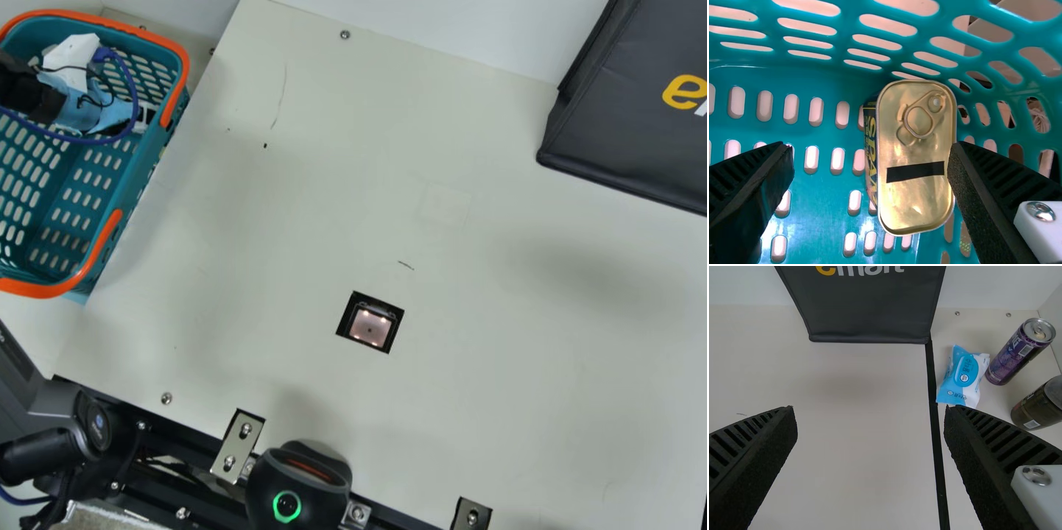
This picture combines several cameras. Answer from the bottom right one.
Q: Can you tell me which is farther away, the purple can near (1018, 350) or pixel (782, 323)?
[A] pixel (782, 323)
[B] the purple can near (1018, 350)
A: A
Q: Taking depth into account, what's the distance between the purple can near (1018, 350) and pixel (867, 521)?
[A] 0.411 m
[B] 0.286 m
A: A
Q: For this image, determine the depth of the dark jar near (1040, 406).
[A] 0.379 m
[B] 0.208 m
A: A
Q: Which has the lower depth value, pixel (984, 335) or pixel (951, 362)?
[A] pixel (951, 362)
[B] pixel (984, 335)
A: A
